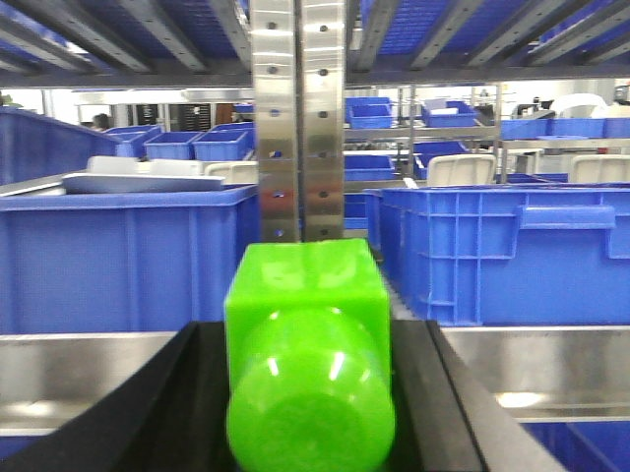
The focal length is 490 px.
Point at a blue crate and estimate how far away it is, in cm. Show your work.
Position in the image: (118, 261)
Opposite edges: (125, 194), (131, 330)
Span in pixels = √((131 - 125)² + (330 - 194)²) = 136 px
True span ≈ 14.4 cm
Depth = focal length · true span / span in pixels = 490 · 14.4 / 136 = 51.9 cm
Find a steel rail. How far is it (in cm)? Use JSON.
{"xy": [59, 374], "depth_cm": 50.2}
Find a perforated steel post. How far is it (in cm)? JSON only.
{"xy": [295, 118], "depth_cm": 60.2}
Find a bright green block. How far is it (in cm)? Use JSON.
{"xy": [305, 285], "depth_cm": 9.5}
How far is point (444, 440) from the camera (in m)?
0.073
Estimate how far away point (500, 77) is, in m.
1.026
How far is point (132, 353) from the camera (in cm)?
50.3
